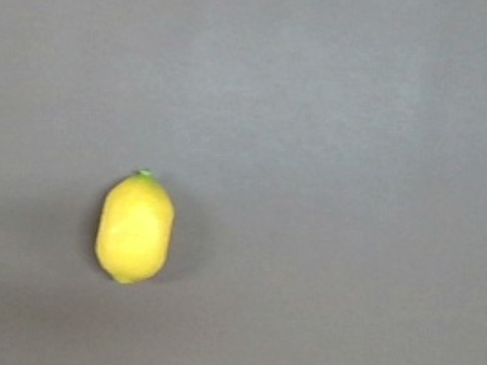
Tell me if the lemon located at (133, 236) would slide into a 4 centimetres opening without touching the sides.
No.
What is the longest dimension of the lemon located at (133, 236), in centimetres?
It measures roughly 9.4 centimetres.
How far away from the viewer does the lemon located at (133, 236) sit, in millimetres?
Maybe 552 millimetres.
